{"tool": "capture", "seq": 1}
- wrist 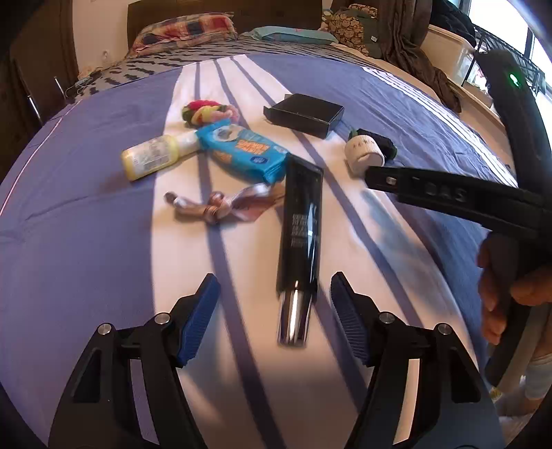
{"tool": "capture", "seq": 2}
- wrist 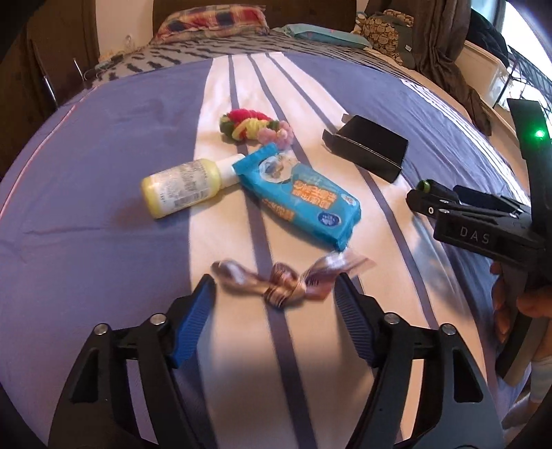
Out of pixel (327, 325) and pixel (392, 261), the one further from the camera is pixel (392, 261).
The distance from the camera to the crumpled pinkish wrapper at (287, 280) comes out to 11 centimetres.
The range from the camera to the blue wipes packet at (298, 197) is 14 centimetres.
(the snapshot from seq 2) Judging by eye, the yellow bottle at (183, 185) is 13 centimetres from the camera.
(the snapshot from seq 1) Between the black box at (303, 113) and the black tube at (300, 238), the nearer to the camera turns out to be the black tube.
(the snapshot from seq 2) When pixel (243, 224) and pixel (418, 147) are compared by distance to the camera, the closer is pixel (243, 224).
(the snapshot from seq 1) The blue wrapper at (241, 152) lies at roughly 17 centimetres from the camera.
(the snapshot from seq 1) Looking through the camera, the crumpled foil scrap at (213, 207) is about 14 centimetres away.
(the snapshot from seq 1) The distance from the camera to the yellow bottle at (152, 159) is 16 centimetres.
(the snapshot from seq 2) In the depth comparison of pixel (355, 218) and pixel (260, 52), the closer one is pixel (355, 218).
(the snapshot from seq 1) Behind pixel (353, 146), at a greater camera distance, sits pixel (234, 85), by 15 centimetres.
